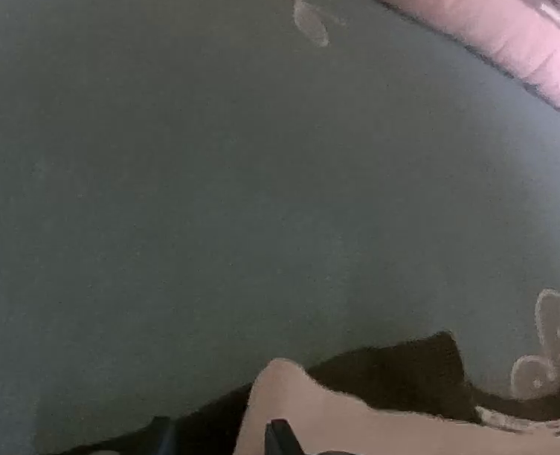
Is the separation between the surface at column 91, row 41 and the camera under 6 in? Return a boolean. False
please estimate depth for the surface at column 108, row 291 20.1 cm.
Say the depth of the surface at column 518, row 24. 51.5 cm.
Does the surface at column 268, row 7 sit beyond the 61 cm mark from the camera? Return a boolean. False
